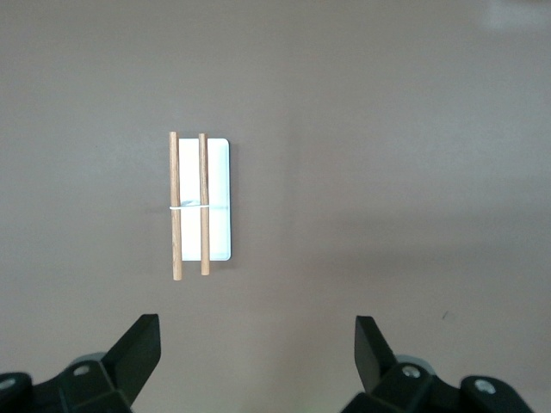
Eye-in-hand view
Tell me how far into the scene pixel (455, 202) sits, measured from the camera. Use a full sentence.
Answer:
The camera is separated from pixel (455, 202) by 0.676 m.
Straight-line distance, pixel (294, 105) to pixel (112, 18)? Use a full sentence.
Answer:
The distance from pixel (294, 105) to pixel (112, 18) is 0.385 m.
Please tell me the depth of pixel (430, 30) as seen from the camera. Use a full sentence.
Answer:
The z-distance from the camera to pixel (430, 30) is 0.645 m.
